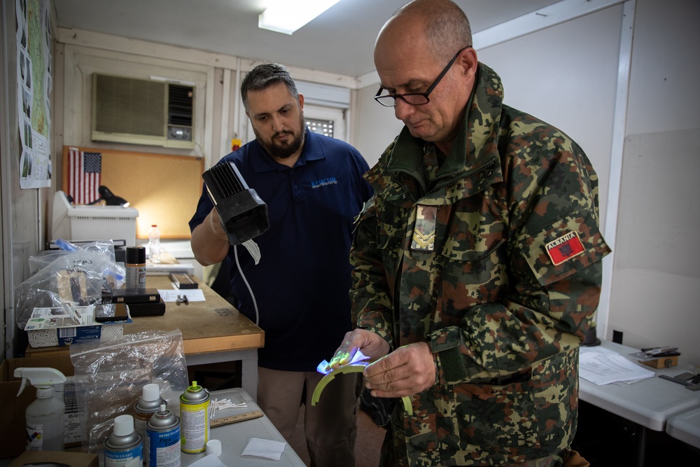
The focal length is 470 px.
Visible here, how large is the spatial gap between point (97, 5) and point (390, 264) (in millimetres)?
3063

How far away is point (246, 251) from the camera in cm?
180

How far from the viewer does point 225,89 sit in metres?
4.25

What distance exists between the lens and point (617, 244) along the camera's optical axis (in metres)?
2.48

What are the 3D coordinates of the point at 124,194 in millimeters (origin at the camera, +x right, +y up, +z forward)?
(-1922, 329, 3975)

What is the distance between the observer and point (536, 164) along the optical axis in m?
0.94

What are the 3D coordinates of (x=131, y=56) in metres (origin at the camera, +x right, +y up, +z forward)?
(-1.81, 1.47, 3.87)

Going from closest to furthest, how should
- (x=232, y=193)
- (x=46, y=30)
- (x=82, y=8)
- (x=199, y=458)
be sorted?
(x=199, y=458)
(x=232, y=193)
(x=46, y=30)
(x=82, y=8)

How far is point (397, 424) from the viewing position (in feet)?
3.98

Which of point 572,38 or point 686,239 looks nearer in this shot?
point 686,239

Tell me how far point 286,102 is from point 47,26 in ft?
6.32

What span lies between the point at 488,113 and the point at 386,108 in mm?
3337

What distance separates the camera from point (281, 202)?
5.86 ft

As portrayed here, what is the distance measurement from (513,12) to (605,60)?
727 millimetres

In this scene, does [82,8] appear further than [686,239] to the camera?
Yes

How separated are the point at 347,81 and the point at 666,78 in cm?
307

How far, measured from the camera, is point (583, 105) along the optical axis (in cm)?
264

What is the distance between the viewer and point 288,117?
1.77 m

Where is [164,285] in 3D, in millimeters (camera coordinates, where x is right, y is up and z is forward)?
(-1009, -281, 2525)

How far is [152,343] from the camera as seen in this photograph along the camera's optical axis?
49.3 inches

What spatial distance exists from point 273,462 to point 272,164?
43.1 inches

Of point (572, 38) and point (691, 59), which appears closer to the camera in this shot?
point (691, 59)

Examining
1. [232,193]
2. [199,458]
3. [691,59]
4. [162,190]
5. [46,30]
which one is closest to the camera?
[199,458]
